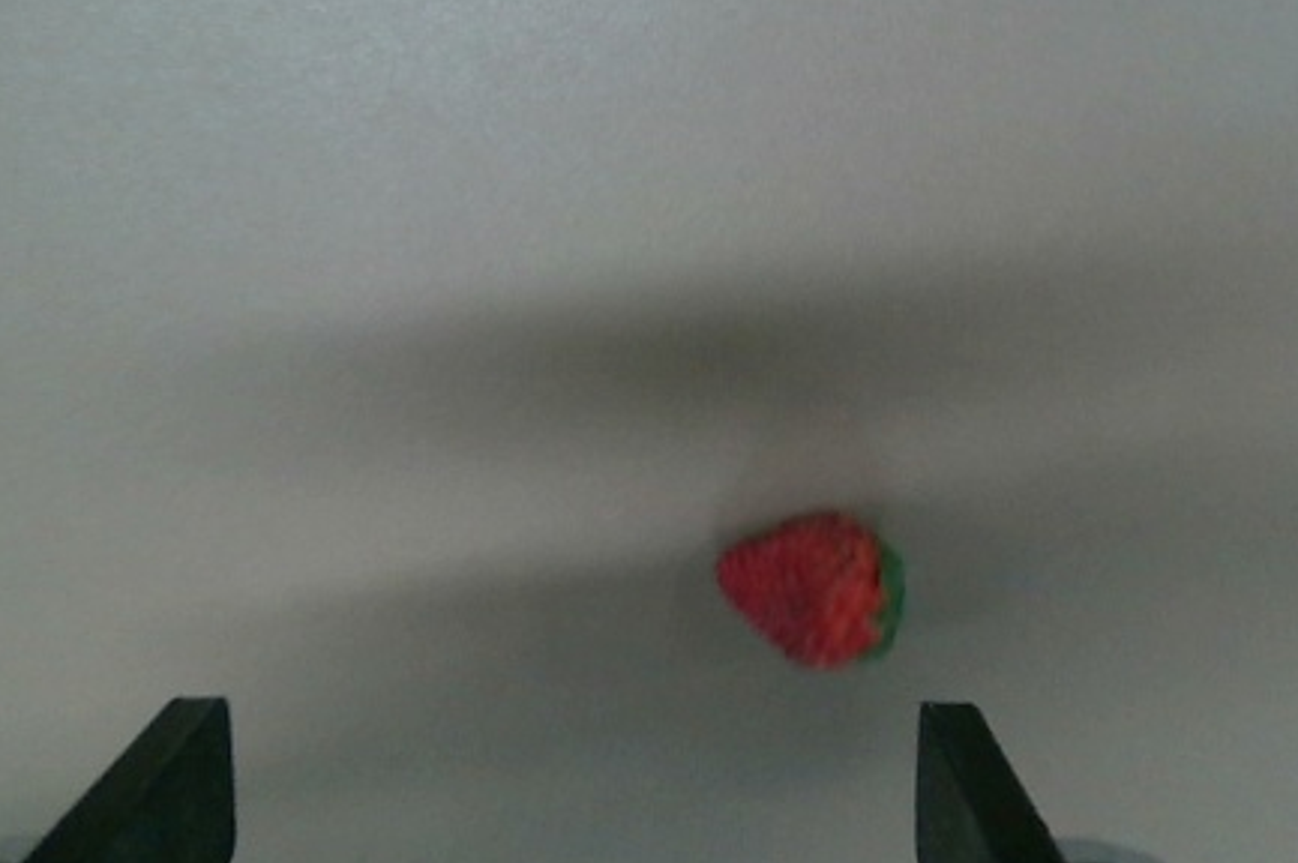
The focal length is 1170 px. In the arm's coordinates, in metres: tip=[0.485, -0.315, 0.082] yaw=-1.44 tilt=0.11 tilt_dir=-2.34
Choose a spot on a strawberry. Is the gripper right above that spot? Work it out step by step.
Strawberry: at (816, 582)
Spot straight below the gripper: (575, 505)
Offset right in the picture: about 0.048 m
Offset up in the picture: about -0.010 m
Picture right, in the arm's axes = (cos(yaw), sin(yaw)) = (cos(-1.44), sin(-1.44)) = (0.130, -0.991)
Picture up, in the arm's axes = (-sin(yaw), cos(yaw)) = (0.991, 0.130)
Move = offset right * picture right + offset up * picture up = 0.048 * (0.130, -0.991) + (-0.010) * (0.991, 0.130) = (-0.004, -0.049) m
Target = tip + move = (0.485, -0.315) + (-0.004, -0.049) = (0.481, -0.364) m
Distance to move = sqrt((-0.004)^2 + (-0.049)^2) = 0.049 m
Lined up (within 0.02 m)? 0.049 >= 0.02, so no
